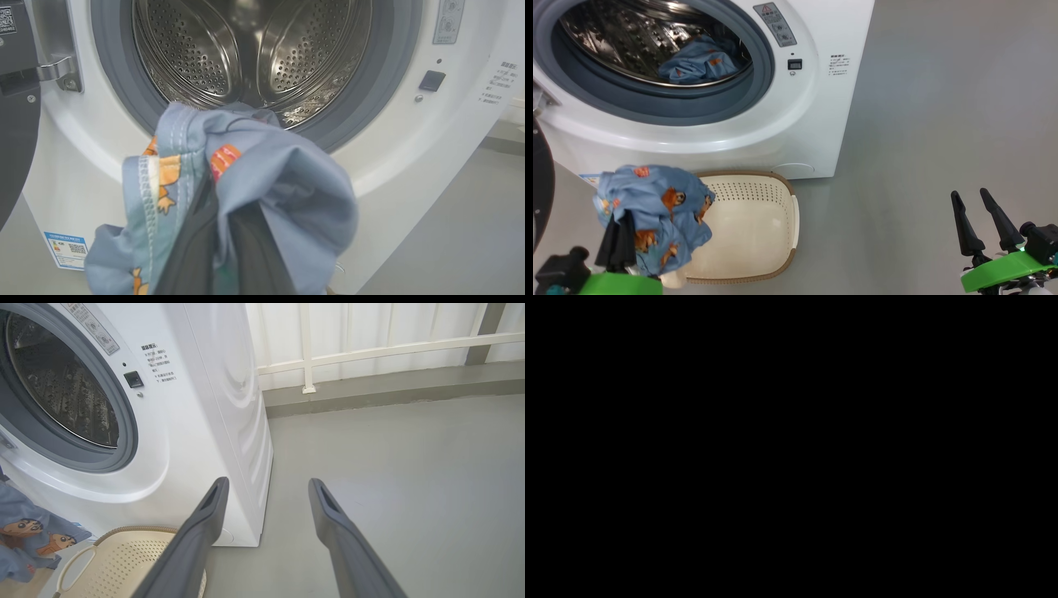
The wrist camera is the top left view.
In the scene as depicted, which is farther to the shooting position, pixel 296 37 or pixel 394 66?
pixel 296 37

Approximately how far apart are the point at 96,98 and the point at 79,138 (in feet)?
0.19

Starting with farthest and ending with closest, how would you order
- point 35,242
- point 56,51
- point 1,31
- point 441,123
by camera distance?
point 35,242 > point 441,123 > point 56,51 > point 1,31

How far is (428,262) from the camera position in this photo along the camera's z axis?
0.67 metres

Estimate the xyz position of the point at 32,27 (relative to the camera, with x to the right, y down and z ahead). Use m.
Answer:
(-0.197, -0.102, 0.189)

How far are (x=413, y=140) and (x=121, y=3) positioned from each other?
354 millimetres

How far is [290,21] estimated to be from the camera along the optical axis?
20.15 inches

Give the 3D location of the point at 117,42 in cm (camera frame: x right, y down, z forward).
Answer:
(-14.3, -10.4, 23.5)

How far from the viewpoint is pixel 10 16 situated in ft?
0.55

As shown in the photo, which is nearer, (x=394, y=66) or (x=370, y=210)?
(x=394, y=66)

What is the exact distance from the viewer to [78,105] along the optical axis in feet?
0.89

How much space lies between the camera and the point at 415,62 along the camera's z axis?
0.28 metres

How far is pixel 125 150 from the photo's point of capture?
0.32m

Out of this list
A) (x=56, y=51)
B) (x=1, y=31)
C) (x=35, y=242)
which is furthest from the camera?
(x=35, y=242)

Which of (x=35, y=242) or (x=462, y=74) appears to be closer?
(x=462, y=74)

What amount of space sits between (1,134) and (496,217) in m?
1.16

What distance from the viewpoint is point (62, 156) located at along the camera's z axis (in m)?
0.29

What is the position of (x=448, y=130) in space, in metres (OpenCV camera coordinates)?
(0.209, -0.019, 0.315)

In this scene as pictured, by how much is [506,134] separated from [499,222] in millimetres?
575

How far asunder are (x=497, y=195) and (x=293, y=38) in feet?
3.05

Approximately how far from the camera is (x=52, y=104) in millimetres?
258

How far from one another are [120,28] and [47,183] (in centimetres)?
24.0

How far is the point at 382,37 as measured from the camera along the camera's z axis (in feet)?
0.89
